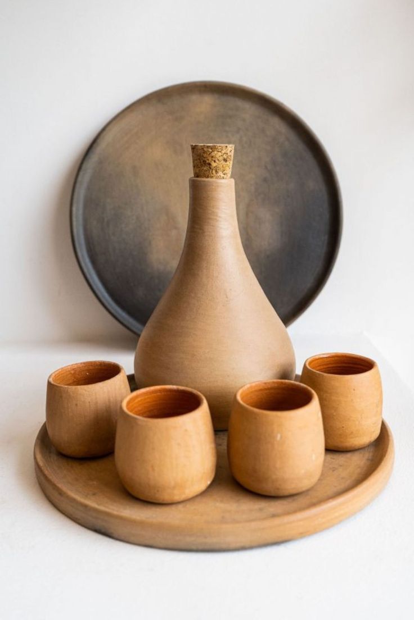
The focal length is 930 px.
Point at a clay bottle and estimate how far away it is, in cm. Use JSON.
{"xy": [214, 303], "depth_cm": 73.8}
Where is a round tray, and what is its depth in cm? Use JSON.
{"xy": [215, 504], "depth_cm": 65.3}
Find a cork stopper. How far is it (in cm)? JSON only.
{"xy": [212, 160], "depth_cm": 73.6}
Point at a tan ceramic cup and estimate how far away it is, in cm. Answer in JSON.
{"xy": [275, 437], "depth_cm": 63.8}
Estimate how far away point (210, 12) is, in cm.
99.9
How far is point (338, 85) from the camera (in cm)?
101.5
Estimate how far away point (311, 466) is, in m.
0.651
